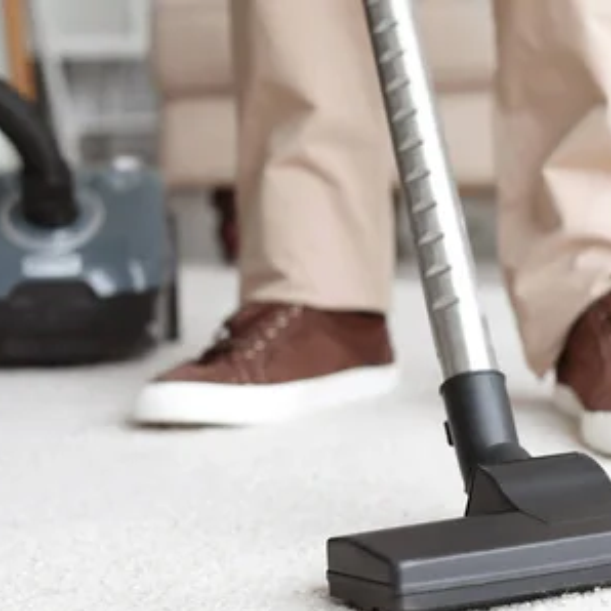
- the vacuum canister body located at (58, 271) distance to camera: 2.37 metres
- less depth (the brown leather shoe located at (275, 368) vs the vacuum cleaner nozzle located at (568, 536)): the vacuum cleaner nozzle
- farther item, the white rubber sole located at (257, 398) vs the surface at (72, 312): the surface at (72, 312)
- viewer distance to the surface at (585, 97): 1.99 metres
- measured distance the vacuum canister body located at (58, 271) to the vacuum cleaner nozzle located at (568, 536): 1.03 metres
